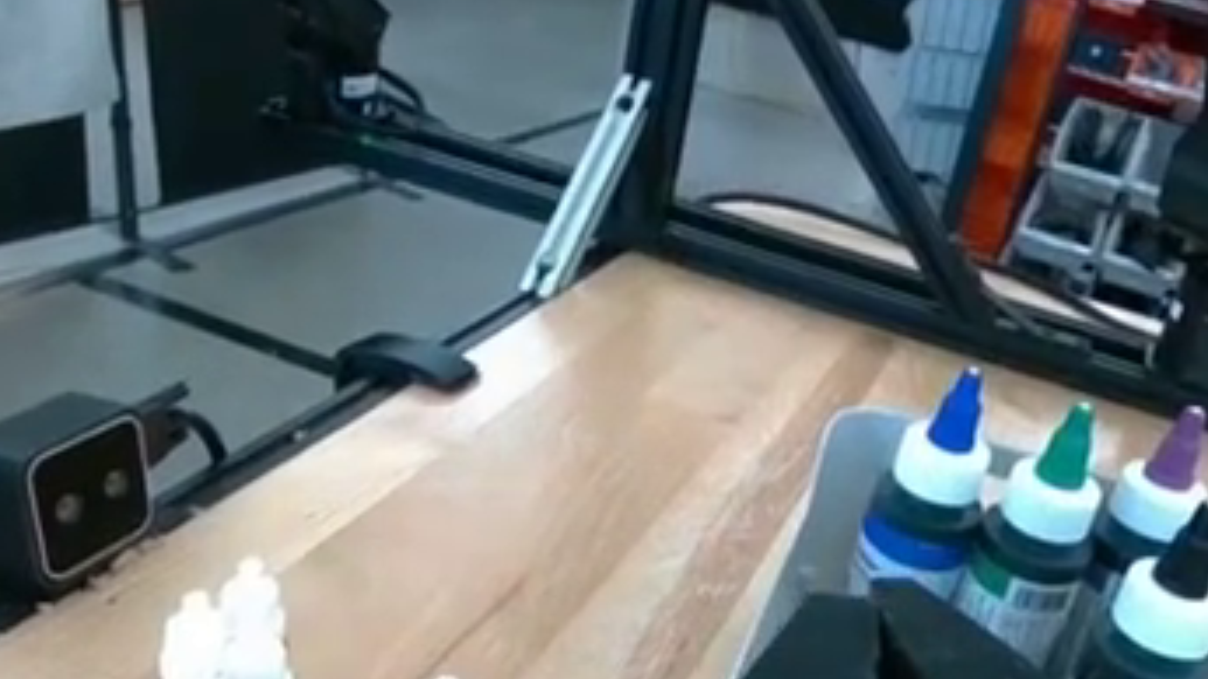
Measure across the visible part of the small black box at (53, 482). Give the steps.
Physical size ≈ 5.7 cm
Endpoints: (42, 404), (69, 588)
Apparent size = √((69 − 42)² + (588 − 404)²) = 186 px
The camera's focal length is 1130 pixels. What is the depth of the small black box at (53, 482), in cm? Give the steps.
Distance from the camera = focal length × physical size ÷ apparent size = 1130 × 5.7 ÷ 186 = 34.6 cm
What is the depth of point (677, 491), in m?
0.48
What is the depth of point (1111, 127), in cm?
221.9
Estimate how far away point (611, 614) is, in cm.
39.9
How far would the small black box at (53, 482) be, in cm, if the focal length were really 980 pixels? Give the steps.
Distance from the camera = focal length × physical size ÷ apparent size = 980 × 5.7 ÷ 186 = 30.0 cm
